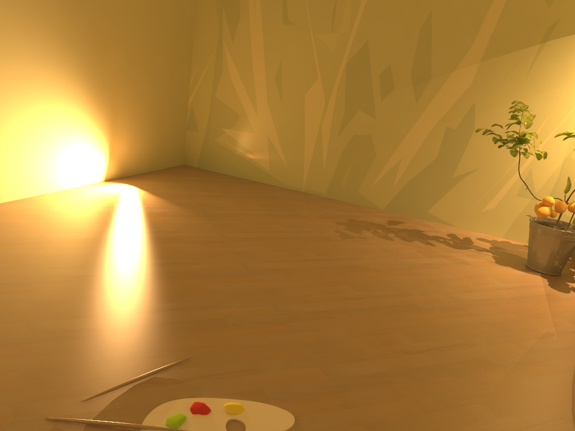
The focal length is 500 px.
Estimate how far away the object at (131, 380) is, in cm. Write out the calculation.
Edges: (83, 401), (187, 357)
Actual span ~ 29.9 cm
Apparent span = sqrt((187 - 83)**2 + (401 - 357)**2) = 113 px
Distance = focal length * actual span / apparent span = 500 * 29.9 / 113 = 132.3 cm
